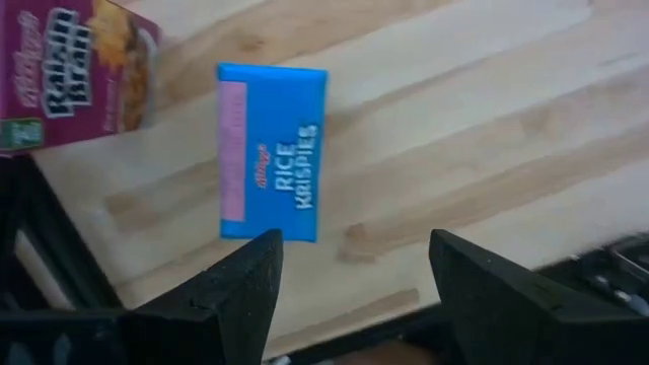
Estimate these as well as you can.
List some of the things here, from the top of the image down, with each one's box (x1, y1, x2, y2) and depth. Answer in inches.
purple cereal box: [0, 0, 159, 155], 5.9 in
blue cereal box: [217, 64, 328, 242], 4.8 in

